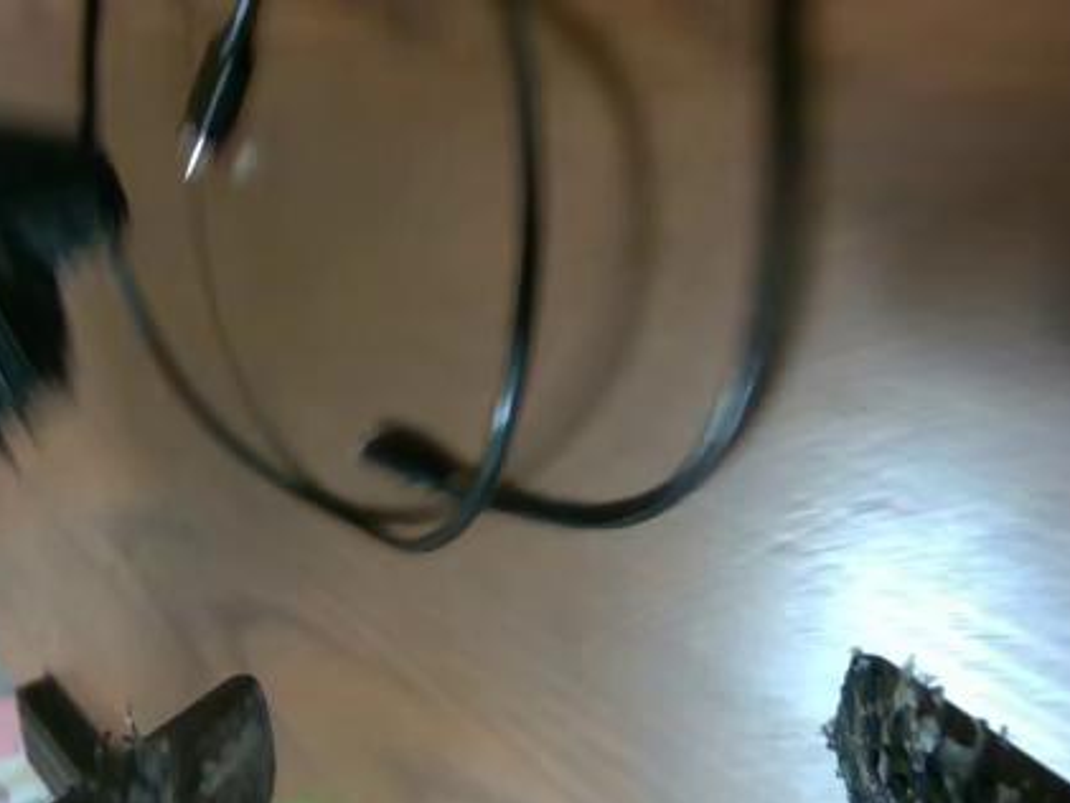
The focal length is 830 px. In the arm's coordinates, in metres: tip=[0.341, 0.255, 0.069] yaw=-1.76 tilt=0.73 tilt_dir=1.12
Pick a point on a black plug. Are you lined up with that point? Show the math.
Black plug: at (222, 80)
Going straight down, the gripper lands at: (815, 561)
Offset right in the image ≈ -0.189 m
Offset up in the image ≈ 0.103 m
Image right, in the arm's axes = (cos(yaw), sin(yaw)) = (cos(-1.76), sin(-1.76)) = (-0.188, -0.982)
Image up, in the arm's axes = (-sin(yaw), cos(yaw)) = (0.982, -0.188)
Move = offset right × image right + offset up × image up = -0.189 × (-0.188, -0.982) + 0.103 × (0.982, -0.188) = (0.137, 0.166) m
New position = tip + move = (0.341, 0.255) + (0.137, 0.166) = (0.478, 0.421) m
Distance to move = √(0.137² + 0.166²) = 0.215 m
Lined up (within 0.02 m)? 0.215 ≥ 0.02, so no
